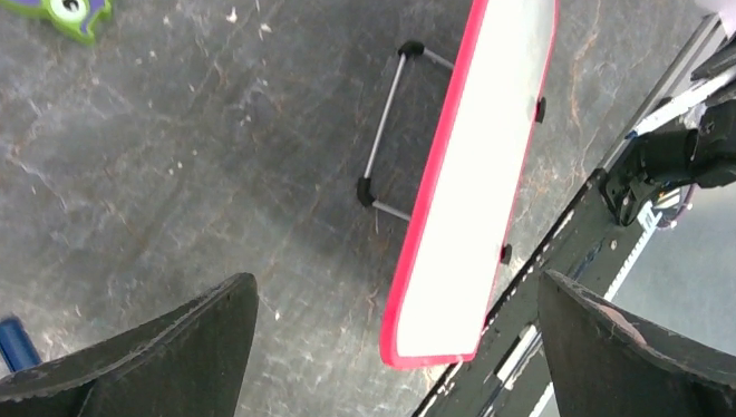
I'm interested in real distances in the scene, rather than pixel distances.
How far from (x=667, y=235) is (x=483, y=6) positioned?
1.838ft

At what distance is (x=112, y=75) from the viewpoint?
0.330 m

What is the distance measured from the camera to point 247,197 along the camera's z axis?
1.207 feet

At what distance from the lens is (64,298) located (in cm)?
31.3

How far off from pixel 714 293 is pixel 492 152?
0.611m

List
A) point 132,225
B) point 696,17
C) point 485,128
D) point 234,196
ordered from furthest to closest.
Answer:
point 696,17 → point 234,196 → point 132,225 → point 485,128

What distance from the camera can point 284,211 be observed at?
38.1 centimetres

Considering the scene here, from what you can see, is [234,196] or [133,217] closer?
[133,217]

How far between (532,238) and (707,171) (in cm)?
21.0

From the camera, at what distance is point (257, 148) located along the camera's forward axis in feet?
1.222

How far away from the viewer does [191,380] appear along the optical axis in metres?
0.105

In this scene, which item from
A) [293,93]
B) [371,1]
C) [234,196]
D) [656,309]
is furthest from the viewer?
[656,309]

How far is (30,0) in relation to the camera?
0.296 metres

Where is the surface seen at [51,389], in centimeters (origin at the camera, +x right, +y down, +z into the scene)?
(-4.3, 2.5, 6.7)

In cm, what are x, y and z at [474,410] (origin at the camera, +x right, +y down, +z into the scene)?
(10.5, 20.0, 46.3)

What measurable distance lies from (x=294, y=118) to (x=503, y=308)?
0.281m

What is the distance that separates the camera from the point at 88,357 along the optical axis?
8.9 cm

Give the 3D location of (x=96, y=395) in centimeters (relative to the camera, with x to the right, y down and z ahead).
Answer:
(-4.1, 2.8, 7.4)

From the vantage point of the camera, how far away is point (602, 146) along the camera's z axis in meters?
0.568

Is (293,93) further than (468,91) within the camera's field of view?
Yes

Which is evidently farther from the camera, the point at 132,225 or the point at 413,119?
the point at 413,119

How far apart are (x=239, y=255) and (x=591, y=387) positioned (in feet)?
0.987
